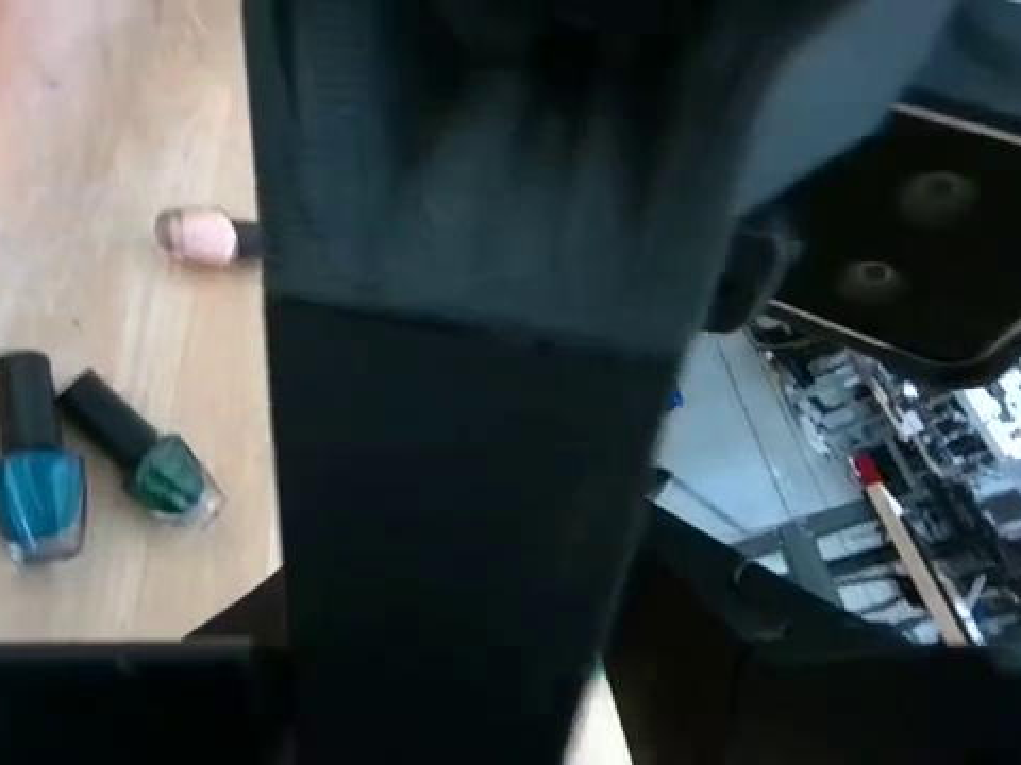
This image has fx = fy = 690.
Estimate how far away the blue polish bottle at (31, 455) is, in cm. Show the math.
Physical size ≈ 6.2 cm
Endpoints: (22, 352), (41, 562)
Size in the image = √((41 - 22)² + (562 - 352)²) = 211 px
Distance = focal length · physical size / size in the image = 690 · 6.2 / 211 = 20.3 cm
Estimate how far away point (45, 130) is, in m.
0.27
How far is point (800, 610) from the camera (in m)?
0.06
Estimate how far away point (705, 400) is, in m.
4.12
